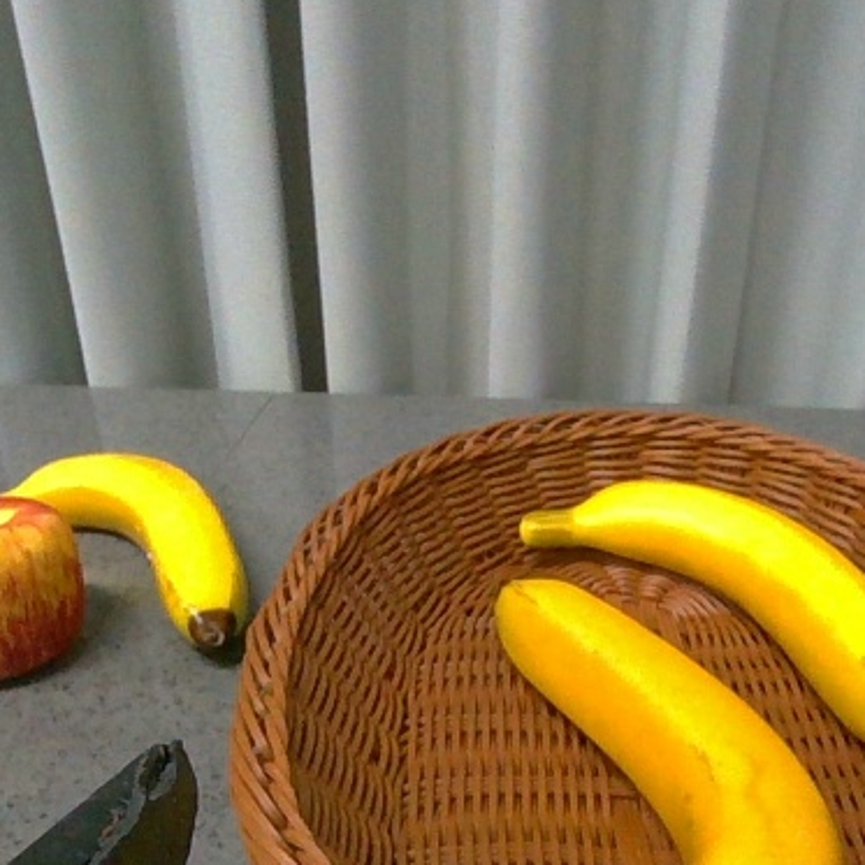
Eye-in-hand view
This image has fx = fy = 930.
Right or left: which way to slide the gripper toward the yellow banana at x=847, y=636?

right

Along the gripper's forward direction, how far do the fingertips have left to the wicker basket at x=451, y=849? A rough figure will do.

roughly 4 in

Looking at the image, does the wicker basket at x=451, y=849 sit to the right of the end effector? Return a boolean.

false

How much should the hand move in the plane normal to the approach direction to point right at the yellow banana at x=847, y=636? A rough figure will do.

5 in right and 4 in down

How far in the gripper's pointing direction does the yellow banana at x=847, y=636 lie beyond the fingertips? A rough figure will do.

roughly 7 in

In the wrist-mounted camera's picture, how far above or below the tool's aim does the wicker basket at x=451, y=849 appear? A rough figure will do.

6 in down

